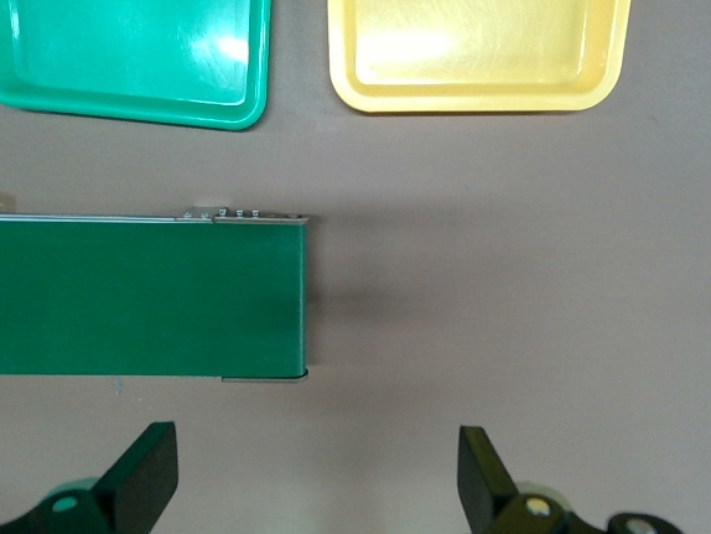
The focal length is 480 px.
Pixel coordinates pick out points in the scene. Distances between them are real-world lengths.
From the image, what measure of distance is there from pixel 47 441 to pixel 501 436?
53.3cm

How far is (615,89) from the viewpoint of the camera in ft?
1.522

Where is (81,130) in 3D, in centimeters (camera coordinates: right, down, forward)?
(-26.4, -13.1, 45.5)

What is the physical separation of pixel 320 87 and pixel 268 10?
0.079 meters

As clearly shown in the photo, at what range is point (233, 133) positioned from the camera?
0.462m

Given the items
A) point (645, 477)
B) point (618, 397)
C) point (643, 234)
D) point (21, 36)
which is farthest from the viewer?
point (645, 477)

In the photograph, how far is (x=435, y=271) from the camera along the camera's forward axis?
0.510 m

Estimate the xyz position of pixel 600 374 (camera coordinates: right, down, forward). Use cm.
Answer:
(28.4, 12.5, 55.5)

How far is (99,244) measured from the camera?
41.6cm

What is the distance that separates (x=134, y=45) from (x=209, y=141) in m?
0.107

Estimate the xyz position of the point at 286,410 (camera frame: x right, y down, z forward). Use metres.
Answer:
(-0.079, 0.165, 0.552)

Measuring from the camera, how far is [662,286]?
526mm

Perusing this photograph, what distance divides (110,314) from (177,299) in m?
0.064

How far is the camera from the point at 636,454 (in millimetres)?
589

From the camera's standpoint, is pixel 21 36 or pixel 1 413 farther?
pixel 1 413

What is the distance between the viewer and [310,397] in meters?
0.548

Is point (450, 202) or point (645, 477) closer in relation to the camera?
point (450, 202)

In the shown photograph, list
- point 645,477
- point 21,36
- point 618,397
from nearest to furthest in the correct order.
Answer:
point 21,36, point 618,397, point 645,477

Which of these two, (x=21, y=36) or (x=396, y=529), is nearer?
(x=21, y=36)

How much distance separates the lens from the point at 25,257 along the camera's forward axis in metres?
0.416

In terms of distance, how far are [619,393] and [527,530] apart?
1.803 ft

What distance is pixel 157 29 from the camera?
0.432 metres

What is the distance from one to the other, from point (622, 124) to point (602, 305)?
0.633 ft
